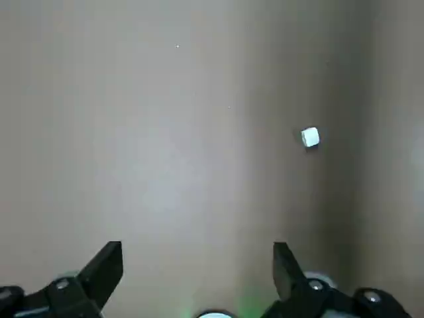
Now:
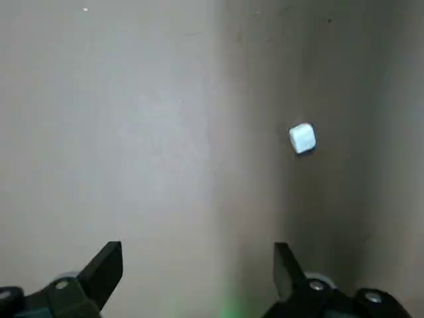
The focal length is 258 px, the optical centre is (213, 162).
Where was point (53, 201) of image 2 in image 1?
[123, 176]
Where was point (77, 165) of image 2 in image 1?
[147, 148]
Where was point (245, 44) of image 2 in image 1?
[274, 73]
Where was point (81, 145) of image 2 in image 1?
[154, 133]
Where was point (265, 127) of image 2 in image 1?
[284, 128]
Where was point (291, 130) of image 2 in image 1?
[302, 132]
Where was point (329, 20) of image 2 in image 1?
[327, 63]
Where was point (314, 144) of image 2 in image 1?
[318, 141]
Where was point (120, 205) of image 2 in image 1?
[173, 183]
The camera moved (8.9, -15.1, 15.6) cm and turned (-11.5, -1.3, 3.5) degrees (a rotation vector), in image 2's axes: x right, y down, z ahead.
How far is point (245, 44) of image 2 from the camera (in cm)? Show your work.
Same point in image 1: (274, 73)
Lens distortion: small
Corrected for the turn = (274, 73) rotated by (11.5, 1.3, -3.5) degrees = (279, 5)
Parallax in y = 5 - 44 = -39 px
Pixels from centre = 5 - 162 = -157 px
Depth = (focal length * move down - pixels from centre * move ahead) / parallax = (258 * (-15.1) - (-157) * 15.6) / (-39) = (-3895.8 - (-2449.2)) / (-39) = -1446.6 / (-39) = 37.1 cm
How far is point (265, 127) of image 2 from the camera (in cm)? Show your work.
Same point in image 1: (284, 128)
Lens distortion: small
Corrected for the turn = (284, 128) rotated by (11.5, 1.3, -3.5) degrees = (290, 68)
Parallax in y = 68 - 127 = -59 px
Pixels from centre = 68 - 162 = -94 px
Depth = (focal length * move down - pixels from centre * move ahead) / parallax = (258 * (-15.1) - (-94) * 15.6) / (-59) = (-3895.8 - (-1466.4)) / (-59) = -2429.4 / (-59) = 41.2 cm
